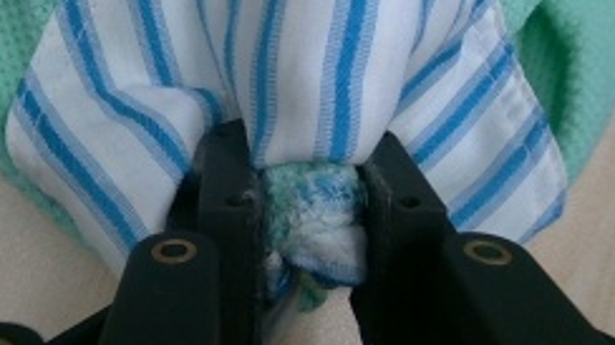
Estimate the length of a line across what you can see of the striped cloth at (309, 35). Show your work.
Physical span ~ 8.2 cm
Edges: (35, 58), (502, 20)
Apparent span = sqrt((502 - 35)**2 + (58 - 20)**2) = 469 px
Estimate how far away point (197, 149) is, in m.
0.093
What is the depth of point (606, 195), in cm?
12.7
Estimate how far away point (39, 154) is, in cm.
9.0
